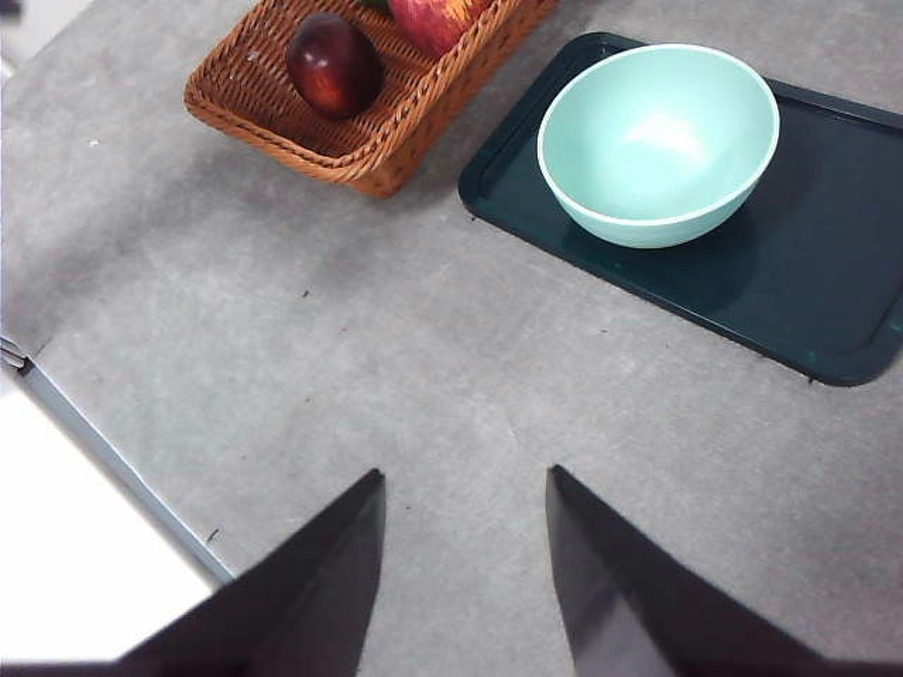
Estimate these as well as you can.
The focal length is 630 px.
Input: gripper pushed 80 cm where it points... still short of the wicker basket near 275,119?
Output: no
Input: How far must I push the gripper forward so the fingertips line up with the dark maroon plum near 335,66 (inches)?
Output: about 14.3 in
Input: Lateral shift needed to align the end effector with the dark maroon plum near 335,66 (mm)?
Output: 86 mm left
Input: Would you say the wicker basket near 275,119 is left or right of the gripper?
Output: left
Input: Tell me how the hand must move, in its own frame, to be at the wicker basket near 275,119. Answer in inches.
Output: 5.7 in left, 2.0 in up, 16.6 in forward
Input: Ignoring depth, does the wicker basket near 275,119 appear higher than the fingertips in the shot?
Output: yes
